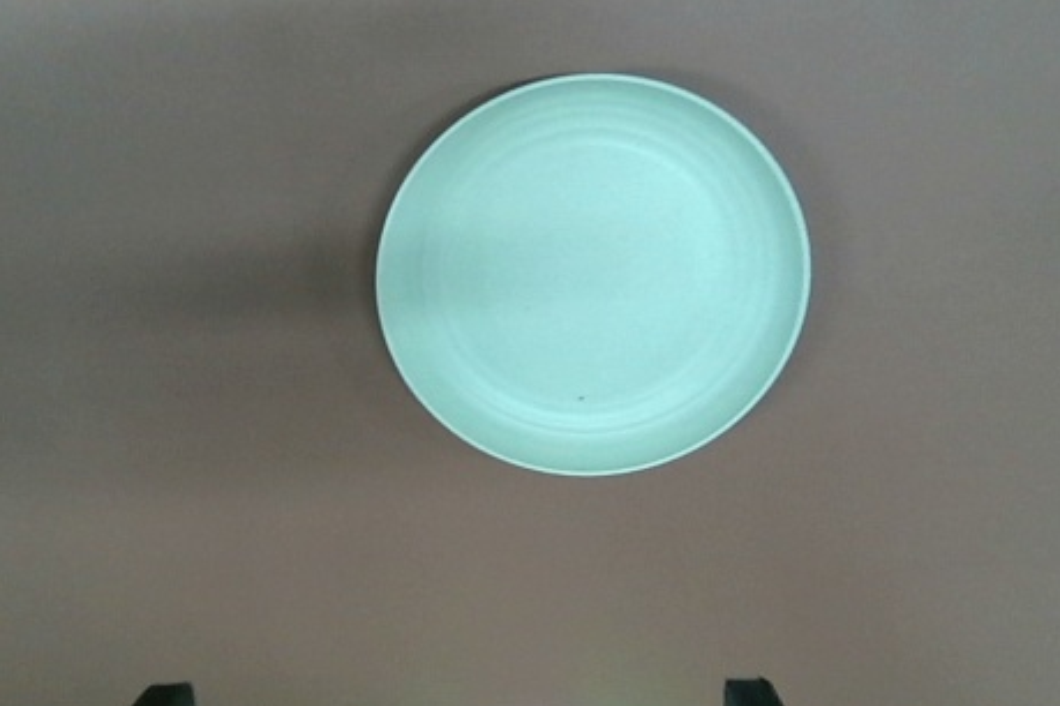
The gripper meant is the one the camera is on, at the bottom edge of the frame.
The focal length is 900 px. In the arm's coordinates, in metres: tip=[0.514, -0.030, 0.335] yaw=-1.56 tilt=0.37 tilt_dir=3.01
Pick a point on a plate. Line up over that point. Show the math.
Plate: pixel (594, 268)
Where the gripper would land: (526, 187)
Error right in the image ~ 0.037 m
Error up in the image ~ -0.045 m
Image right, in the arm's axes = (cos(yaw), sin(yaw)) = (cos(-1.56), sin(-1.56)) = (0.011, -1.000)
Image up, in the arm's axes = (-sin(yaw), cos(yaw)) = (1.000, 0.011)
Move = error right * image right + error up * image up = 0.037 * (0.011, -1.000) + (-0.045) * (1.000, 0.011) = (-0.045, -0.037) m
New position = tip + move = (0.514, -0.030) + (-0.045, -0.037) = (0.469, -0.067) m
Distance to move = sqrt((-0.045)**2 + (-0.037)**2) = 0.058 m
Lined up to begin with (within 0.02 m)? 0.058 >= 0.02, so no
